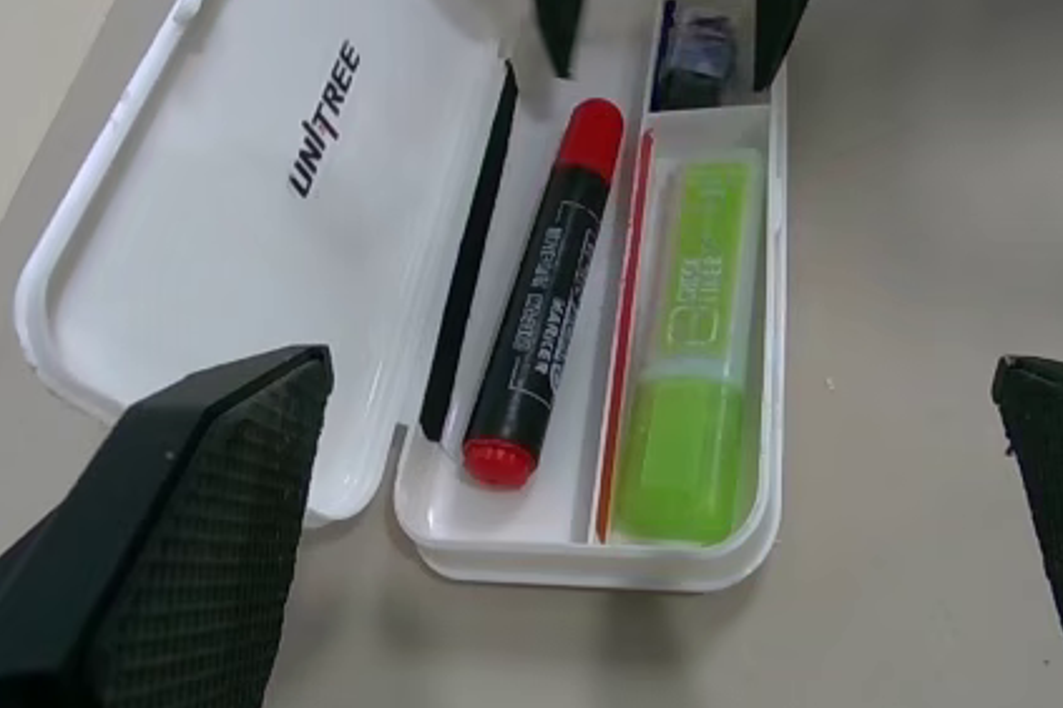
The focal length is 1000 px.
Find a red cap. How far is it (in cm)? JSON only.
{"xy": [591, 141], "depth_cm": 27.3}
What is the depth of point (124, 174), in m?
0.190
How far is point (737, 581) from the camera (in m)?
0.216
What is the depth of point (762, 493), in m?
0.210
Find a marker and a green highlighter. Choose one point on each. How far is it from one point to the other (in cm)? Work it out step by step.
Marker: at (513, 405), depth ~ 22.8 cm
Green highlighter: at (687, 418), depth ~ 21.7 cm
Offset in the image plane ~ 3.9 cm
Depth offset = 22.8 - 21.7 = 1.1 cm
Total distance = sqrt(offset in the image plane**2 + depth offset**2) = sqrt(3.9**2 + 1.1**2) = 4.1 cm
